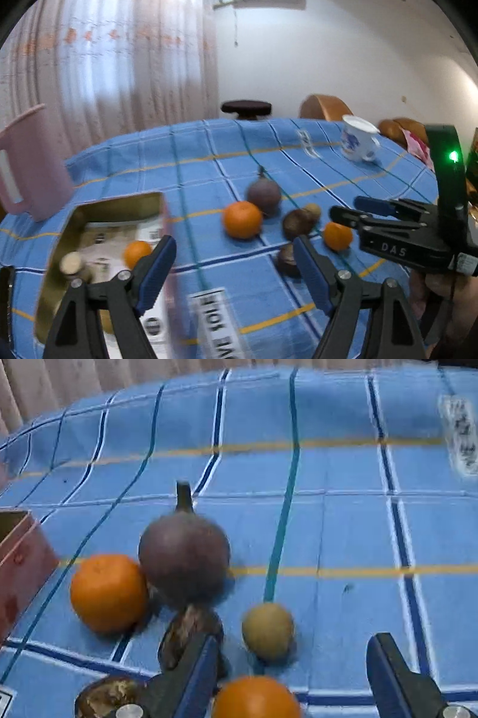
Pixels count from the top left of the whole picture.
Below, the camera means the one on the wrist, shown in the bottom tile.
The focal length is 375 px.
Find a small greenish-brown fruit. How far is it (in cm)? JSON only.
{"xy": [267, 630], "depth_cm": 16.3}
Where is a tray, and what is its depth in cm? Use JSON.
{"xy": [0, 577], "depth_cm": 19.2}
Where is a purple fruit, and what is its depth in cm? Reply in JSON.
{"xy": [184, 555], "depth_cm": 18.4}
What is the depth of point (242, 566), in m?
0.223
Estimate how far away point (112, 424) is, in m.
0.387
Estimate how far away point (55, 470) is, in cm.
39.0
